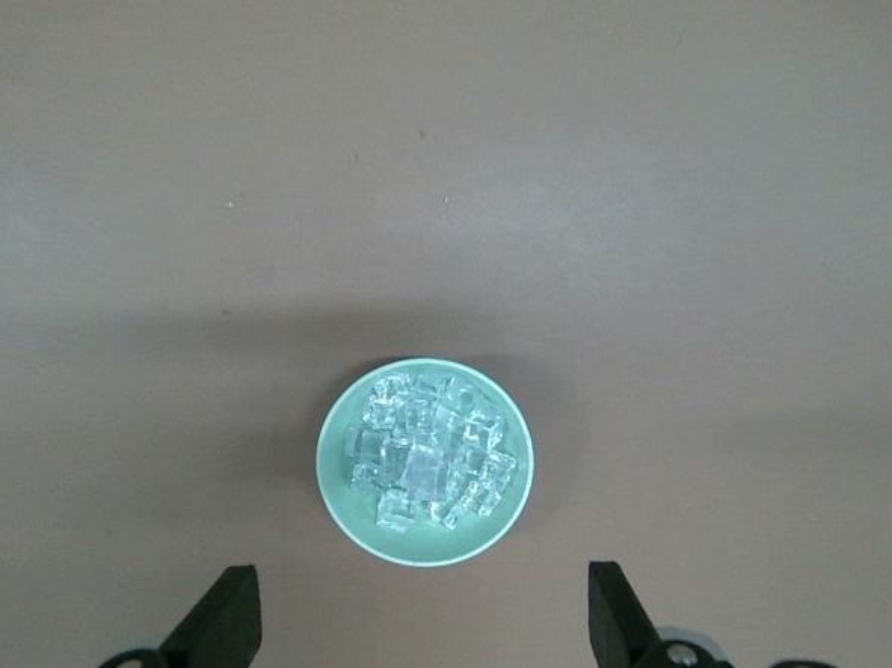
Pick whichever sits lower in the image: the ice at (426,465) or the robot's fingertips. The robot's fingertips are lower in the image.
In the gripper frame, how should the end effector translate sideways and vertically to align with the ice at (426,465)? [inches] You'd move 0.4 in left and 1.4 in down.
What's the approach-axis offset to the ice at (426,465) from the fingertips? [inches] I'd say 9.0 in.
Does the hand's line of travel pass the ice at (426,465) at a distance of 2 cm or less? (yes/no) No.
